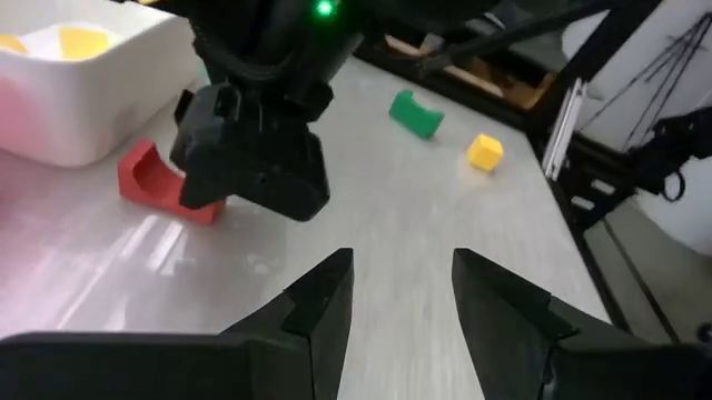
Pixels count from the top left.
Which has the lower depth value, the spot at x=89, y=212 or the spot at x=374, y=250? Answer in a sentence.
Of the spot at x=89, y=212 and the spot at x=374, y=250, the camera is closer to the spot at x=89, y=212.

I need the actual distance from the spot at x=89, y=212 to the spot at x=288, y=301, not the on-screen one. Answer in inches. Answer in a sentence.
The 3D distance between the spot at x=89, y=212 and the spot at x=288, y=301 comes to 8.2 inches.

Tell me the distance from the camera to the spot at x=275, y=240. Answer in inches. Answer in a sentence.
From the lens, the spot at x=275, y=240 is about 10.1 inches away.

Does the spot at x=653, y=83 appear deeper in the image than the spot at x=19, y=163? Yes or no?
yes

